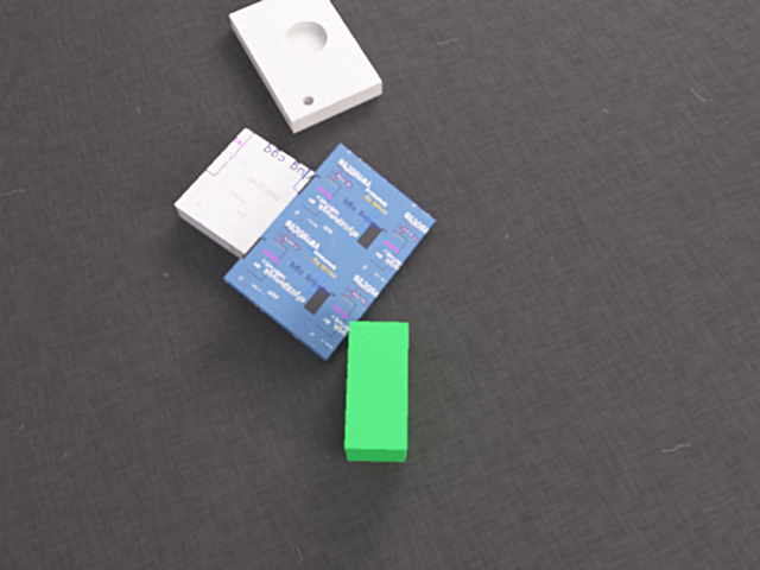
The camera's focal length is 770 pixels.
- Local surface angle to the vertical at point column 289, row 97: 90 degrees
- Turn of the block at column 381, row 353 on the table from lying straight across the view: 89 degrees
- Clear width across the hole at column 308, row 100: 0.8 centimetres
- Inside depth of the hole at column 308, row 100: 0.5 centimetres
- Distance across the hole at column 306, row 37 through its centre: 2.9 centimetres
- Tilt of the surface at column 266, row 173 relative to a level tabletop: 0 degrees
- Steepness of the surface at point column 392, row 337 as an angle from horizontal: 0 degrees
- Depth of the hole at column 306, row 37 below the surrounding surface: 0.6 centimetres
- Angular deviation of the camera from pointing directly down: 22 degrees
